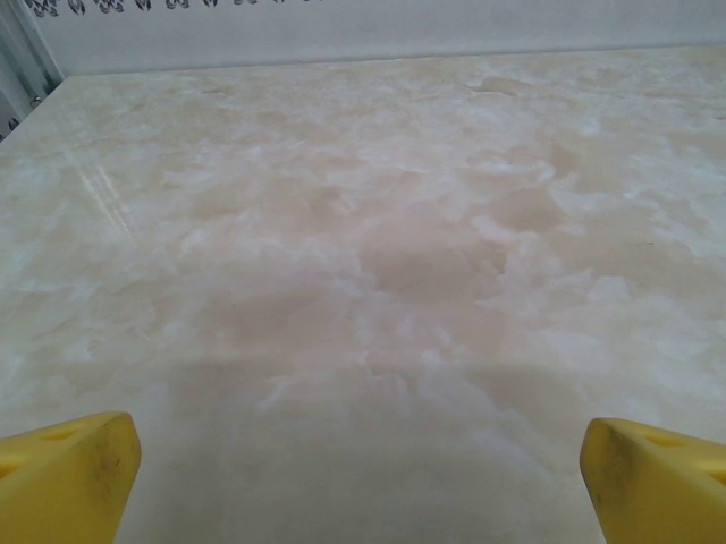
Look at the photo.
From this vantage point, how far off is the spot at (311,84)? Answer: 35.3 cm
distance camera the spot at (72,154) Answer: 30.5 cm
Can you see whether the spot at (196,56) or the spot at (213,398) is farther from the camera? Answer: the spot at (196,56)
